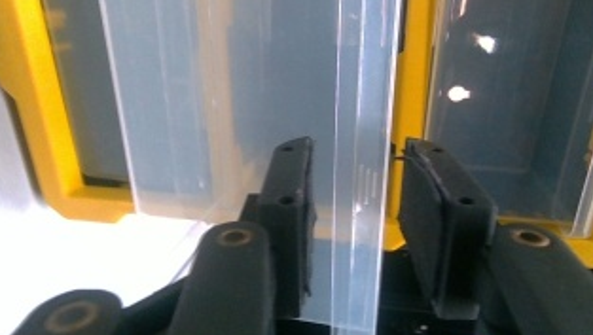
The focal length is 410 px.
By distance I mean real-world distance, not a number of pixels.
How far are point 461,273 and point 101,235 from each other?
0.287 metres

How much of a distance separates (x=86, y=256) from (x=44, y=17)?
15.9 cm

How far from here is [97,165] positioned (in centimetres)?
24.0

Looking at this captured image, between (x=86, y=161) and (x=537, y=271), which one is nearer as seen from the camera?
(x=537, y=271)

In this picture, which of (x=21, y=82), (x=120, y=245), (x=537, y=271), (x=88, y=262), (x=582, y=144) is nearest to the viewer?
(x=537, y=271)

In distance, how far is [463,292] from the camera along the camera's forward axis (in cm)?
7.9

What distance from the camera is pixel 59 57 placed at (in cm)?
21.8

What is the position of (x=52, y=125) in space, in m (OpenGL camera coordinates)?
(-0.127, 0.022, -0.223)

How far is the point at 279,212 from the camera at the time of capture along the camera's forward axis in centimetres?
8.0

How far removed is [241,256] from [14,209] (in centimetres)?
22.1

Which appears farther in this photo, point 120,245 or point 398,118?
point 120,245

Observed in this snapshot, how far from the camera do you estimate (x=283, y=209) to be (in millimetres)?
80

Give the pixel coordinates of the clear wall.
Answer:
(364, 78)

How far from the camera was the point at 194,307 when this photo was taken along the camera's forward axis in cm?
5.7

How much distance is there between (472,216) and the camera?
0.244 ft

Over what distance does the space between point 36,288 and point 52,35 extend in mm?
147

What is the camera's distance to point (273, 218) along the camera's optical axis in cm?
8.0

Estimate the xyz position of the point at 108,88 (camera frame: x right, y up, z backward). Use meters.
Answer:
(-0.097, 0.042, -0.221)
